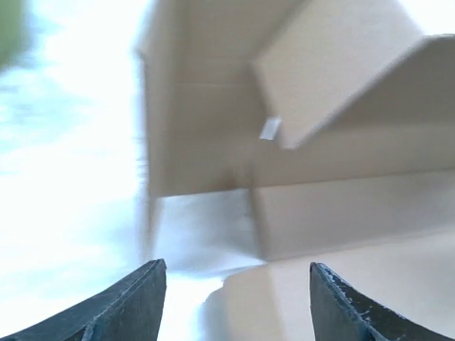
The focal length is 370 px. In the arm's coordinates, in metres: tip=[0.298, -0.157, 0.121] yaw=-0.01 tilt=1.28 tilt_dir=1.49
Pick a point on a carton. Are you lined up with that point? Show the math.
Carton: pixel (398, 97)
Where the gripper would land if it went straight down: (199, 313)
Gap right in the image ≈ 0.095 m
Gap up in the image ≈ 0.113 m
Image right, in the arm's axes = (cos(yaw), sin(yaw)) = (cos(-0.01), sin(-0.01)) = (1.000, -0.010)
Image up, in the arm's axes = (-sin(yaw), cos(yaw)) = (0.010, 1.000)
Move = gap right × image right + gap up × image up = 0.095 × (1.000, -0.010) + 0.113 × (0.010, 1.000) = (0.096, 0.112) m
Goal = tip + move = (0.298, -0.157) + (0.096, 0.112) = (0.394, -0.045) m
Distance to move = √(0.096² + 0.112²) = 0.148 m
Lined up (within 0.02 m)? 0.148 ≥ 0.02, so no
